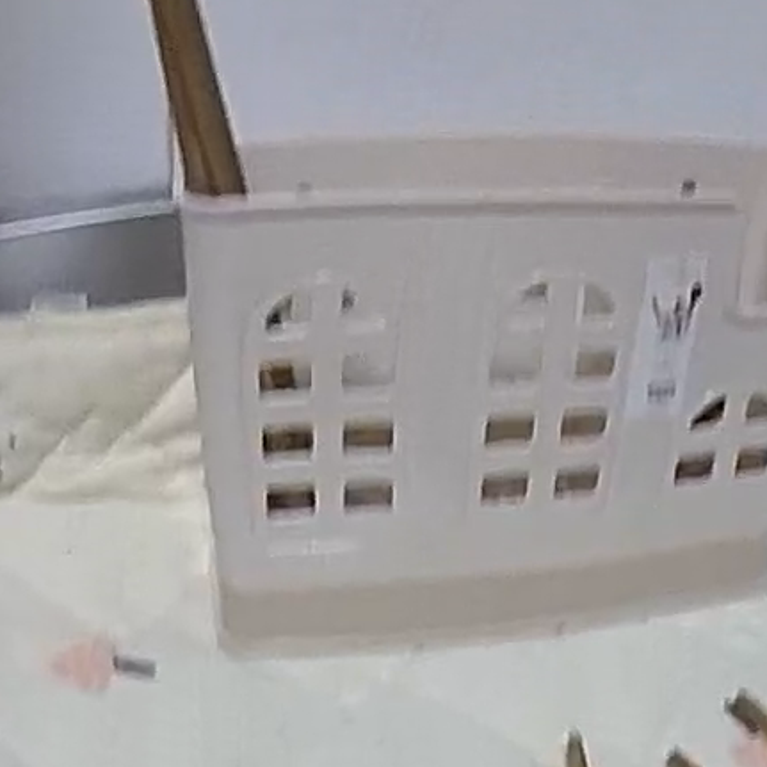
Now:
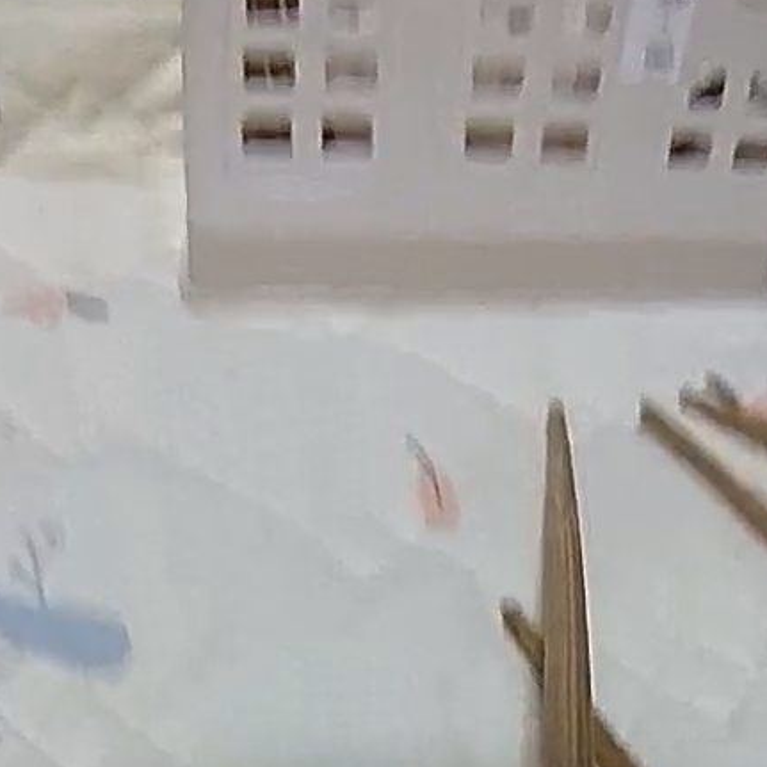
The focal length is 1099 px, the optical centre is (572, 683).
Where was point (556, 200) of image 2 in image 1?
[570, 532]
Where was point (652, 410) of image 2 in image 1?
[678, 756]
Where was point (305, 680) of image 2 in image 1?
out of view
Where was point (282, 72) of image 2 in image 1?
[300, 443]
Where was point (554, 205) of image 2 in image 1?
[569, 537]
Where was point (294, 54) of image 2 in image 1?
[311, 424]
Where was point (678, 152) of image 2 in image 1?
[684, 473]
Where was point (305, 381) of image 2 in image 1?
[356, 749]
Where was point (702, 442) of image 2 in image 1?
out of view
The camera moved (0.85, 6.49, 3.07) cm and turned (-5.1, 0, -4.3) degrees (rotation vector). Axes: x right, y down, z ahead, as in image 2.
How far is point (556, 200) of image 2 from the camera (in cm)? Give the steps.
In image 1: (570, 532)
Lens distortion: too large to triangulate
Depth by eye ≈ 29.6 cm
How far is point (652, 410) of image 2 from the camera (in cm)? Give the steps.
In image 1: (678, 756)
Lens distortion: small
Corrected for the turn = (678, 756) rotated by (5.1, 0, 4.3) degrees = (676, 666)
Parallax in y = 666 - 410 = 256 px
Pixels from centre = 666 - 683 = -17 px
Depth = (focal length × move down - pixels from centre × move ahead) / parallax = (1099 × 6.49 - (-17) × 3.07) / 256 = (7132.51 - (-52.19)) / 256 = 7184.7 / 256 = 28.1 cm
